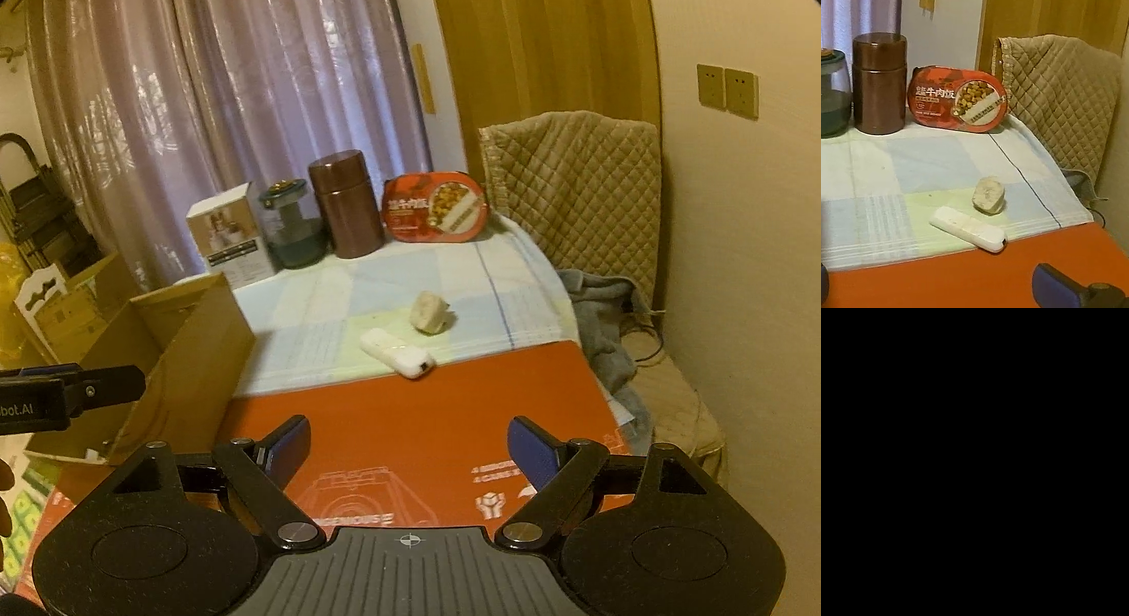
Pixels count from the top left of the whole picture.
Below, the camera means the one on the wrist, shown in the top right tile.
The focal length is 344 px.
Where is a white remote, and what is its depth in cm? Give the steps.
Location: (967, 233)
Opposite edges: (933, 213), (1004, 243)
Size in pixels = √((1004 − 933)² + (243 − 213)²) = 77 px
Physical size ≈ 11.0 cm
Depth = focal length × physical size / size in pixels = 344 × 11.0 / 77 = 49.1 cm
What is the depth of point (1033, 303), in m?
0.387
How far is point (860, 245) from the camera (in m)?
0.447
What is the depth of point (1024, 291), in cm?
40.2
